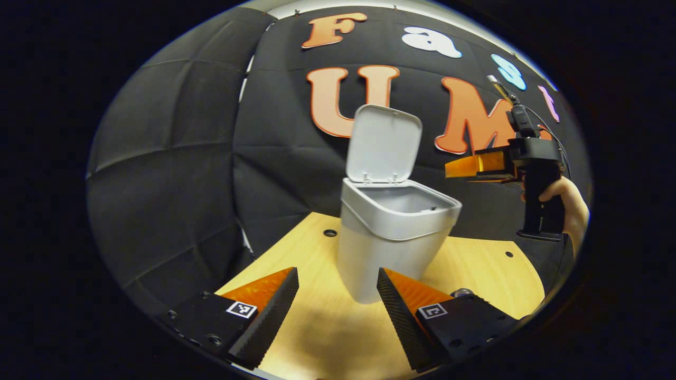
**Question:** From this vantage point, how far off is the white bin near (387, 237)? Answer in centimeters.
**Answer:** 25.3 cm

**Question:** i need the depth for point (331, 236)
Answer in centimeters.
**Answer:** 65.0 cm

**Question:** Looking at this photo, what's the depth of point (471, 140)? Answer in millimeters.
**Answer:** 417 mm

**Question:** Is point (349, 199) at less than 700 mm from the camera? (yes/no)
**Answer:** yes

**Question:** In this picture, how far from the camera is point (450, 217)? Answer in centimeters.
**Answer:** 27.9 cm

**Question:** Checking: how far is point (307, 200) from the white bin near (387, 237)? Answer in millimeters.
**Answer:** 561 mm

